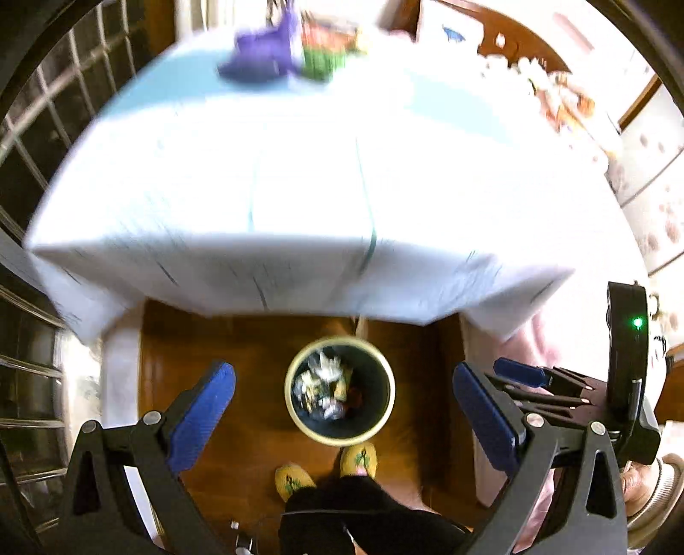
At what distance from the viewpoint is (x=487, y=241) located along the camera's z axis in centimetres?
21.2

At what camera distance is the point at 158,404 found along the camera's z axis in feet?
1.97

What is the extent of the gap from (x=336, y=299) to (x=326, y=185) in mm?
135

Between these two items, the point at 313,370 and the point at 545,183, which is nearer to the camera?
the point at 545,183

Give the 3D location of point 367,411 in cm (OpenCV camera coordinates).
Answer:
(6.5, 30.0, 59.6)

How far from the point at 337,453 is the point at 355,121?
0.80 m

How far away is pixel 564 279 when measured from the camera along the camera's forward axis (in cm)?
28.5

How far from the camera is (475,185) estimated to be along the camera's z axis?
0.24 m

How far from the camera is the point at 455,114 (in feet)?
1.00

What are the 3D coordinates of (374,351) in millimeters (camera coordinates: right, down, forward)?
(76, 141, 579)

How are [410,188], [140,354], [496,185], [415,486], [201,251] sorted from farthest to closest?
[415,486]
[140,354]
[496,185]
[410,188]
[201,251]

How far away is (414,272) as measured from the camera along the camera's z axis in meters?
0.24

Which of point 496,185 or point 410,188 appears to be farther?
point 496,185

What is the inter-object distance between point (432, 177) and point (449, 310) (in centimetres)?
21.2

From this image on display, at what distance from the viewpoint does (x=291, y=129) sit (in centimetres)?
21.5

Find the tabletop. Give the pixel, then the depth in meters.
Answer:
[299, 171], 0.196 meters

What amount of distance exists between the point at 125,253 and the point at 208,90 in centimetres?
22.7

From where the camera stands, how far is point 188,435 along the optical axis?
67 millimetres
